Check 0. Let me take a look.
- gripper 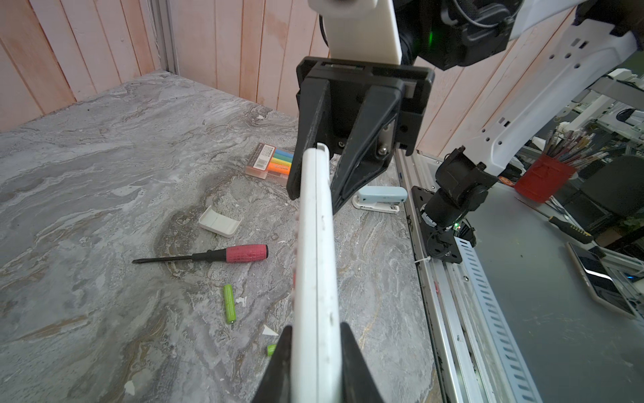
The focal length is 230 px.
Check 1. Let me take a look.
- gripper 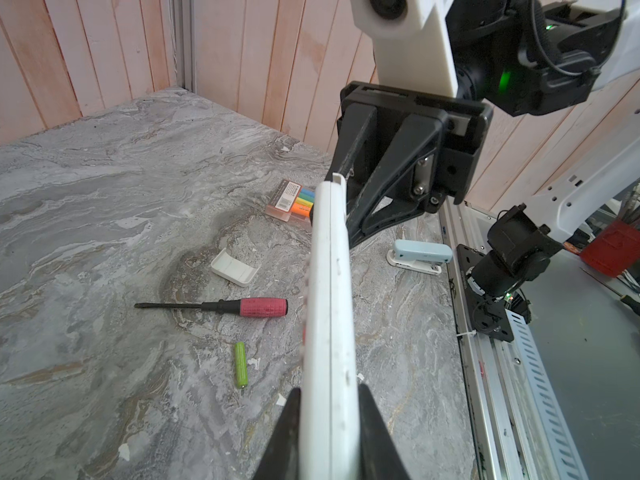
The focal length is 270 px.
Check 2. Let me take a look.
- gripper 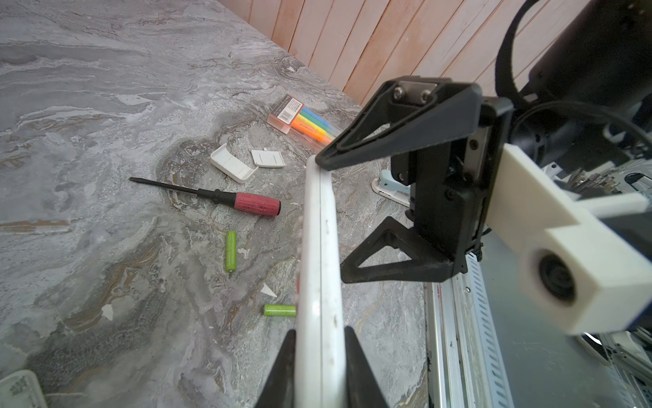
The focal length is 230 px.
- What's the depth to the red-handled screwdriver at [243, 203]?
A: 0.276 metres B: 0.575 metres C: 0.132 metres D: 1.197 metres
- A
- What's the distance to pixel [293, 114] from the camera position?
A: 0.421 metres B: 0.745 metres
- A
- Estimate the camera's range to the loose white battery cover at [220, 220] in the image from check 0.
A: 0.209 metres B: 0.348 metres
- B
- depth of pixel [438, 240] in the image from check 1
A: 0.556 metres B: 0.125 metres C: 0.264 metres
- A
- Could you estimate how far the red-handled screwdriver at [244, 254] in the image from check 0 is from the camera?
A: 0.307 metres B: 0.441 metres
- A
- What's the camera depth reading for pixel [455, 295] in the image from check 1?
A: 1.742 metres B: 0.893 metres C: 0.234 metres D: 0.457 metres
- D
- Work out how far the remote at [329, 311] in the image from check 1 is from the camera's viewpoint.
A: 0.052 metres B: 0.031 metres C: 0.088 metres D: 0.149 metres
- C
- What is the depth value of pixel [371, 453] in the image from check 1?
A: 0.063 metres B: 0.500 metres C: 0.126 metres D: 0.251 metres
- A
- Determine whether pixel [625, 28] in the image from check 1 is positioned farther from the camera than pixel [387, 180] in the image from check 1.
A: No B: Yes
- B
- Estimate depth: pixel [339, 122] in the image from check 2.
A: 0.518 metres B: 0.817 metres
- A
